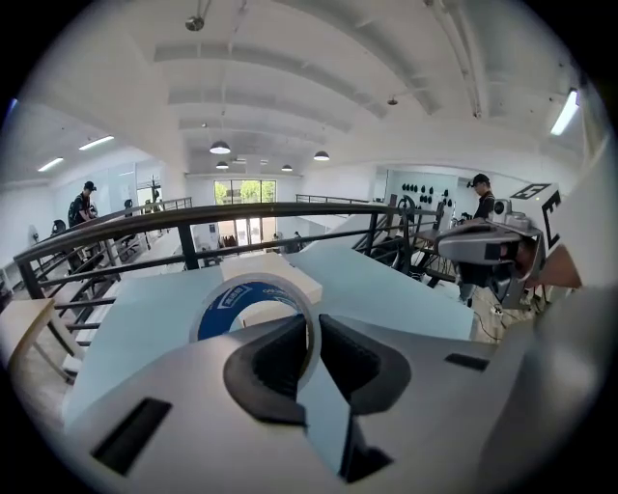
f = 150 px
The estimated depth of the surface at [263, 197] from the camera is 6.61 m.
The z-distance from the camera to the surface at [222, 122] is 3.47 m.
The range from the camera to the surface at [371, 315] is 0.39 m.
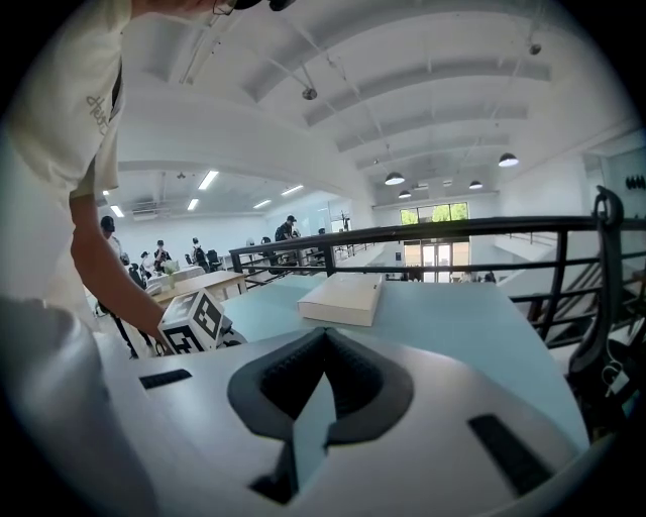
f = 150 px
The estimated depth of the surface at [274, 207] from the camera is 5.95 m.
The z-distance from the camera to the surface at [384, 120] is 3.03 m.
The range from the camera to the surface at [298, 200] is 5.67 m.
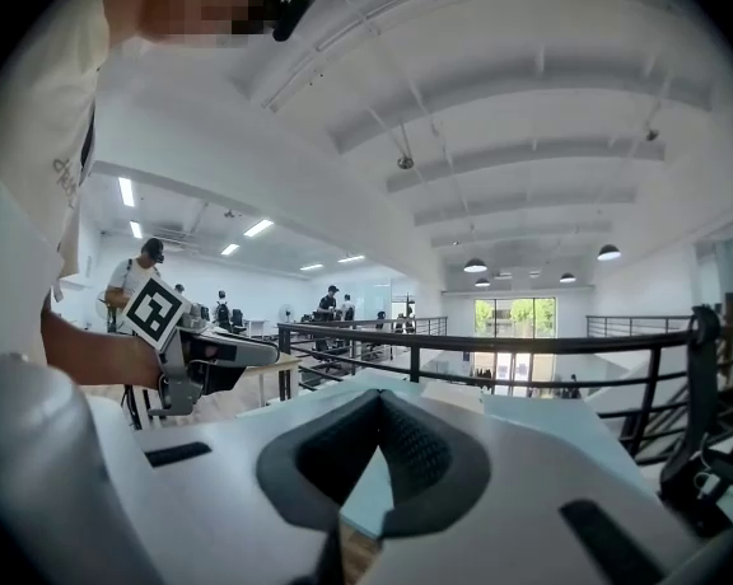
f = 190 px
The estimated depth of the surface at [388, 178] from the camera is 3.56 m.
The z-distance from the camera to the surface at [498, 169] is 2.80 m.
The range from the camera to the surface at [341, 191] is 2.89 m.
